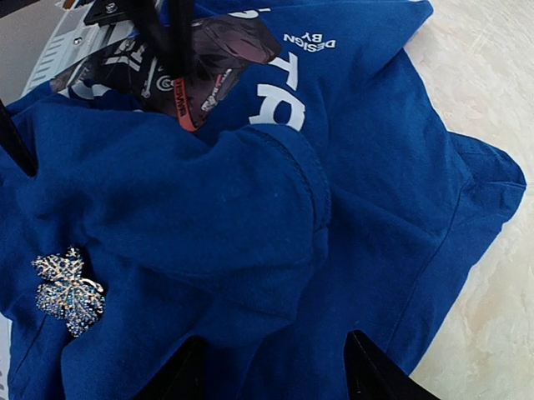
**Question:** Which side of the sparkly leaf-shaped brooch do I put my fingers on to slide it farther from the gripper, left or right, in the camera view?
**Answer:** Right

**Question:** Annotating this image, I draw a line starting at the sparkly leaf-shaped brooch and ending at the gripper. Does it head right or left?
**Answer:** Right

